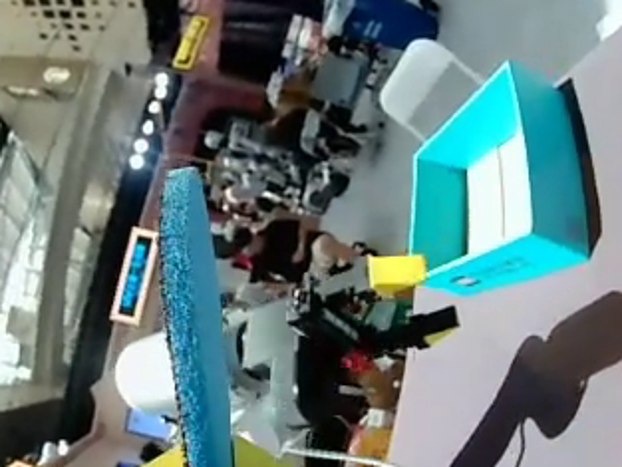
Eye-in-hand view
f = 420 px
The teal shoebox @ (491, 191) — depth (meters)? 0.826
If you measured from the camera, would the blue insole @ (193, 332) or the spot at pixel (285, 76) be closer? blue insole @ (193, 332)
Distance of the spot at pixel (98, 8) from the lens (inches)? 198.8
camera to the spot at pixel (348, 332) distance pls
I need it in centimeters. 34.9
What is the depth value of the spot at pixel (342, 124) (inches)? 161.4
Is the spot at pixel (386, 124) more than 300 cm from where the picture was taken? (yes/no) Yes
